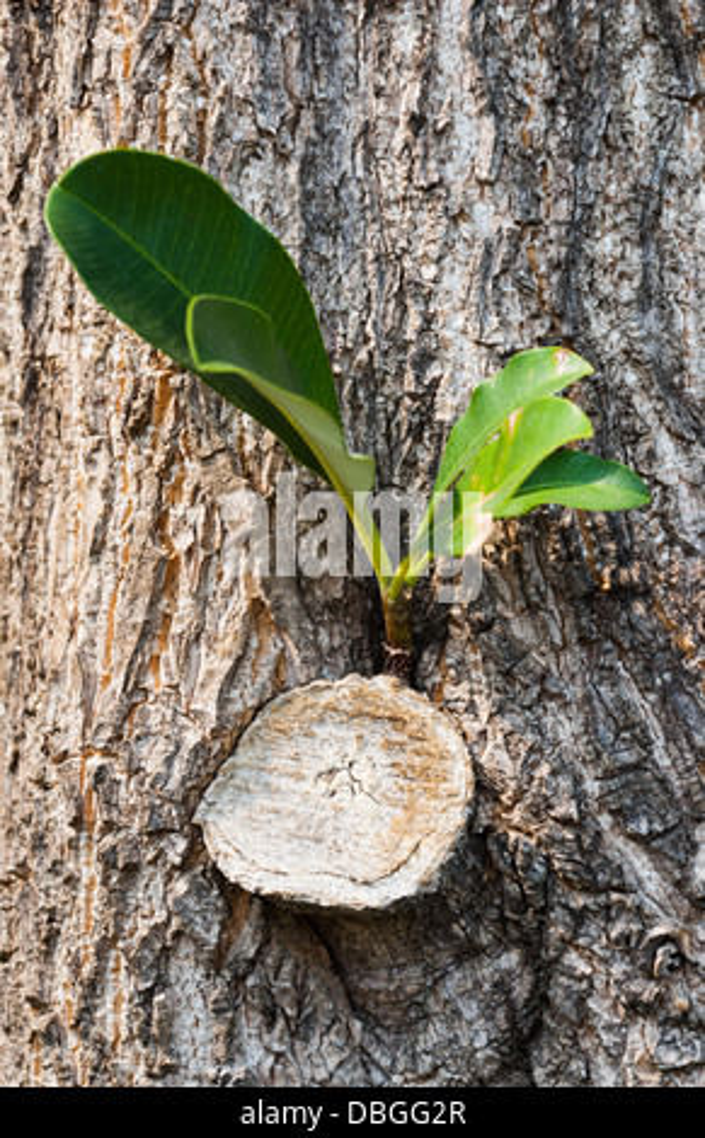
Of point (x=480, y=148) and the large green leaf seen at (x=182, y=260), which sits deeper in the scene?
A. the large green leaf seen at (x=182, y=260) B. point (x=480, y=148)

B

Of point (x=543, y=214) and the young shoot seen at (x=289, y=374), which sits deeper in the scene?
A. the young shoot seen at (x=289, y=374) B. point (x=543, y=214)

B

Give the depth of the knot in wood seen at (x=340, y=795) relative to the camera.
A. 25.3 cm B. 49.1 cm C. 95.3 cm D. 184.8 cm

B

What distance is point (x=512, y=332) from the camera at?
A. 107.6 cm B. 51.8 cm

B

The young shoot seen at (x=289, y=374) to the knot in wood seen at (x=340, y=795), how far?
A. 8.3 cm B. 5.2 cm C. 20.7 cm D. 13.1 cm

D

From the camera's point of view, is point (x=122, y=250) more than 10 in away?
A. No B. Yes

B

